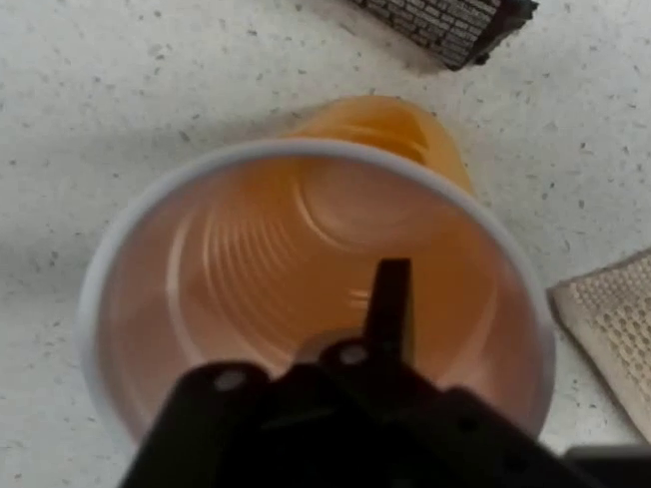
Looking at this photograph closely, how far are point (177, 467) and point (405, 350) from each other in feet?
0.153

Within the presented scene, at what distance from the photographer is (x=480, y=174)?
245 millimetres

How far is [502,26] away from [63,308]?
19.2 centimetres

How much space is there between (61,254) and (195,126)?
2.85 inches

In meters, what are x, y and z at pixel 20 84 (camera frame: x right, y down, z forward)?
(-0.099, -0.053, 0.261)

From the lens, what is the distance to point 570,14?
0.219m

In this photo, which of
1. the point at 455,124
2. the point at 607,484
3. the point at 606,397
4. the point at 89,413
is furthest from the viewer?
the point at 89,413

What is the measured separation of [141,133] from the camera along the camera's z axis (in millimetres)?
260

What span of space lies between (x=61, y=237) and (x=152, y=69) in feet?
0.238

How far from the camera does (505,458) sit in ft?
0.281

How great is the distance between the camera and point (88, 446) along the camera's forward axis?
1.045 ft

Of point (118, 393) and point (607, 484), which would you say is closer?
point (607, 484)

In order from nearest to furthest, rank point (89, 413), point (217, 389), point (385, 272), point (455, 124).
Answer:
point (217, 389) < point (385, 272) < point (455, 124) < point (89, 413)

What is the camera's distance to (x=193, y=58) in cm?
24.6

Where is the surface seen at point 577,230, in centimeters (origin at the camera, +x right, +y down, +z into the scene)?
(8.9, -0.5, 24.8)

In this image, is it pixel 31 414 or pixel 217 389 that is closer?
pixel 217 389

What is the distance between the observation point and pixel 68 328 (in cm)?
29.7

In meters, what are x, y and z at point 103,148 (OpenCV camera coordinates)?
(-0.074, -0.033, 0.265)

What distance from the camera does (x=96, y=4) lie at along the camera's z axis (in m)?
0.245

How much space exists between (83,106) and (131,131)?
0.67 inches

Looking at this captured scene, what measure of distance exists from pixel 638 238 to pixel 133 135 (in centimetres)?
17.8

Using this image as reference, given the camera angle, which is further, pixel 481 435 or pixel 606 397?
pixel 606 397

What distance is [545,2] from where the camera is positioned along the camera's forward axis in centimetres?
21.9
